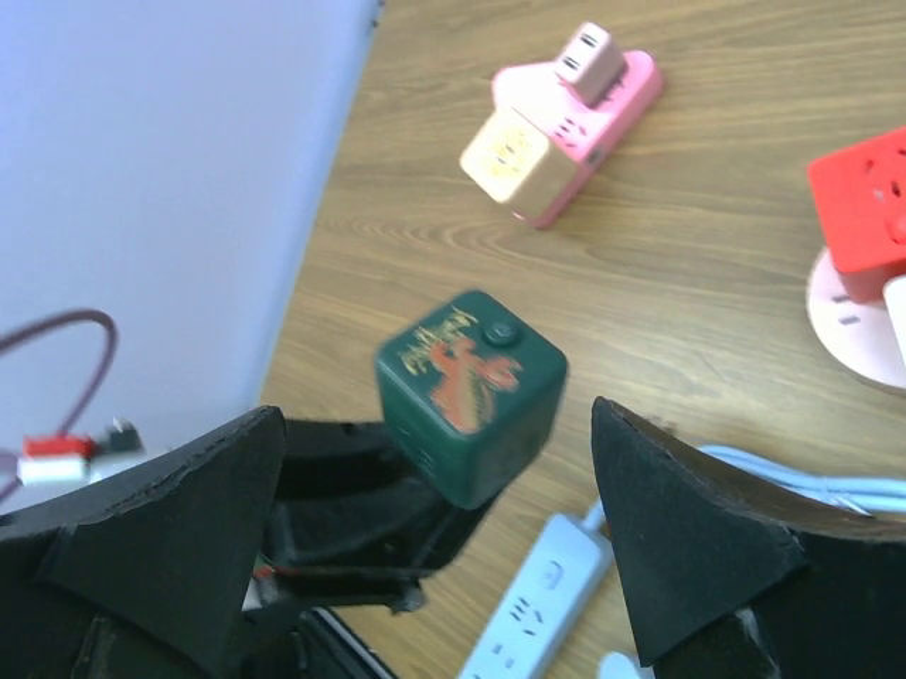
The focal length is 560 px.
(1) Moving at the same steady speed straight from the camera, which could the gripper reach last, the dark green cube plug or the white power strip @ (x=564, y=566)?
Solution: the white power strip
(2) If depth keying removed only the more distant of the white power strip and the dark green cube plug, would the dark green cube plug disappear from the picture?
Solution: no
(3) If the image is revealed gradually from the bottom up, which of the dark green cube plug or the white power strip appears last?
Solution: the dark green cube plug
